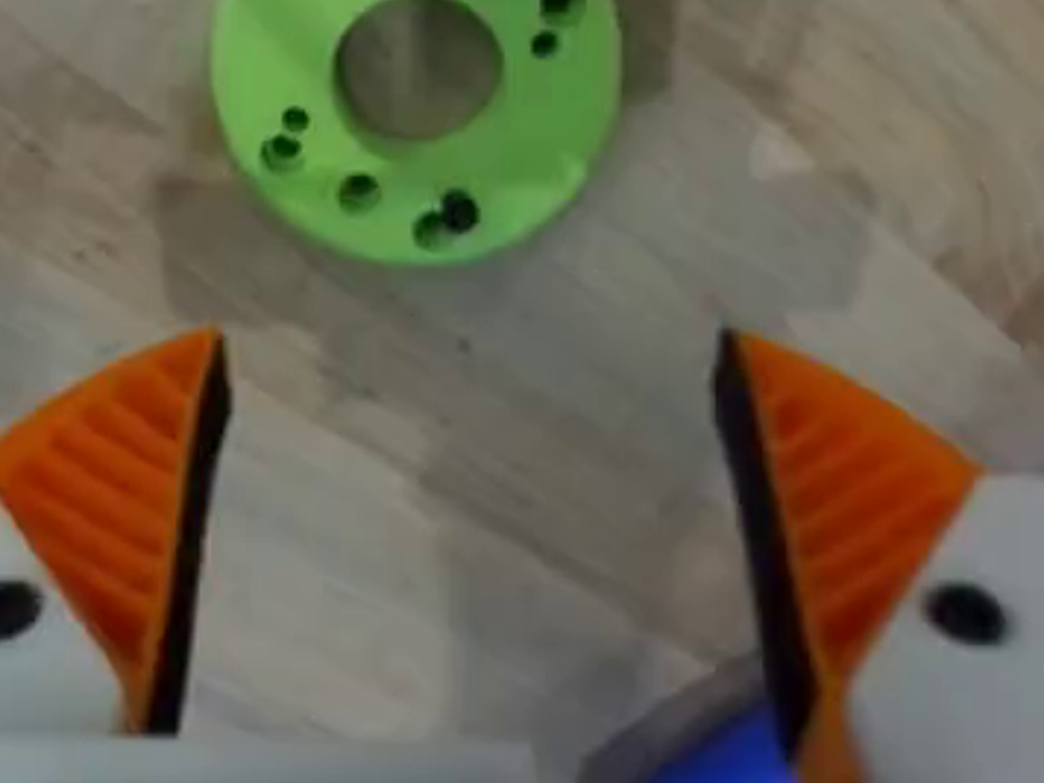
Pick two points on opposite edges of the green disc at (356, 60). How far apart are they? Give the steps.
True span: about 8.7 cm
Endpoints: (212, 60), (617, 60)
Span in the image = 617 - 212 = 405 px
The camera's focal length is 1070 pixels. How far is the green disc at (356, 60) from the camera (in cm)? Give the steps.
Depth = focal length * true span / span in the image = 1070 * 8.7 / 405 = 23.0 cm
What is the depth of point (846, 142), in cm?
26.8
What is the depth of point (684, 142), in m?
0.265
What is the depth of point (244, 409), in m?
0.289
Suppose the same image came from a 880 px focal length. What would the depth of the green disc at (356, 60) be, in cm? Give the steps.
Depth = focal length * true span / span in the image = 880 * 8.7 / 405 = 18.9 cm
